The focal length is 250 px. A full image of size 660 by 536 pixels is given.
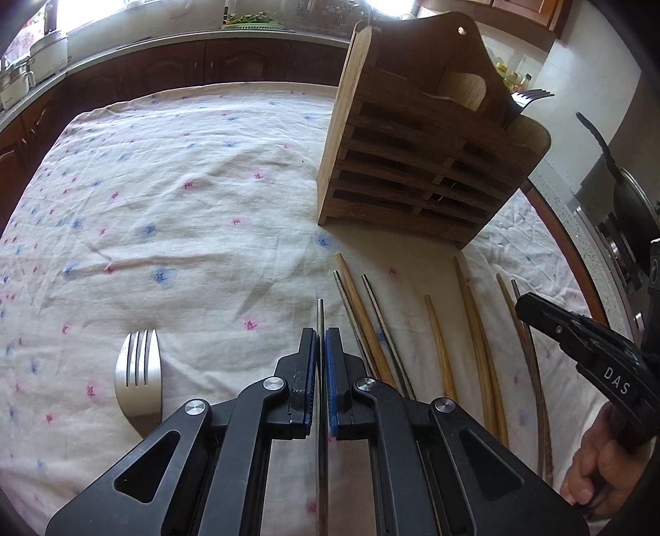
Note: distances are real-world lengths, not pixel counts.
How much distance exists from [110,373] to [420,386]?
0.180m

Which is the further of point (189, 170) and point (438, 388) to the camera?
point (189, 170)

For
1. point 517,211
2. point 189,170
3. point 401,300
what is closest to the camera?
point 401,300

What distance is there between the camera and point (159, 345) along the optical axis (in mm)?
114

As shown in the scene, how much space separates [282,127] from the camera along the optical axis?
0.834 feet

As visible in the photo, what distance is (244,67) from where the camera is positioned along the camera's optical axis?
0.780 meters

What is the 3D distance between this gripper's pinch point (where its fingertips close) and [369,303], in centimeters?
4.5

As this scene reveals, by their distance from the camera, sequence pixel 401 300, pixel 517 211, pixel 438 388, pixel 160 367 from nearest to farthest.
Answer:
pixel 160 367
pixel 438 388
pixel 401 300
pixel 517 211

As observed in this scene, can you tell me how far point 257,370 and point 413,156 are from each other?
149mm

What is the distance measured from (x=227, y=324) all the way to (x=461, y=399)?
154 mm

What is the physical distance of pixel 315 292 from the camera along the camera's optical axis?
6.04 inches

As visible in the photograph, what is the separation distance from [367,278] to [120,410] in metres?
0.171

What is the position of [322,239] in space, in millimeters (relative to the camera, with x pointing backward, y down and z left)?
(-177, -22, -3)

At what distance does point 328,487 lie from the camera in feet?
0.307

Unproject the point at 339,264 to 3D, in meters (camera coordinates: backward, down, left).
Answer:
(-0.167, -0.004, -0.015)

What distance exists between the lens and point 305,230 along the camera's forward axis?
17.8 cm

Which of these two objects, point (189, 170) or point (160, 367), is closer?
point (160, 367)

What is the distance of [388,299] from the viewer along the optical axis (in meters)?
0.162

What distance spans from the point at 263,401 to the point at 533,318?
172 millimetres

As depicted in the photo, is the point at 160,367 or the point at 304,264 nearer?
the point at 160,367

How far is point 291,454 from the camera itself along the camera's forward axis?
0.331ft

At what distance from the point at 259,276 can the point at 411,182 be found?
0.113 meters

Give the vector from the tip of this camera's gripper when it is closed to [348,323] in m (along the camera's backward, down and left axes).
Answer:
(-0.016, -0.004, -0.019)

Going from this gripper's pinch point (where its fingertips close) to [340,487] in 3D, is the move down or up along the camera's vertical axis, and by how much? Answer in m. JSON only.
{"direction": "down", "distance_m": 0.076}

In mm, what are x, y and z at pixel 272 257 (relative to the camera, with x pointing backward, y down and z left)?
(-159, -8, 28)

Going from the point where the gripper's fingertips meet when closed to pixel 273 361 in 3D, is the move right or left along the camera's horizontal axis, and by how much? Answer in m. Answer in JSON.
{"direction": "left", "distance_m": 0.023}

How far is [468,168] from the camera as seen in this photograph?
0.140 meters
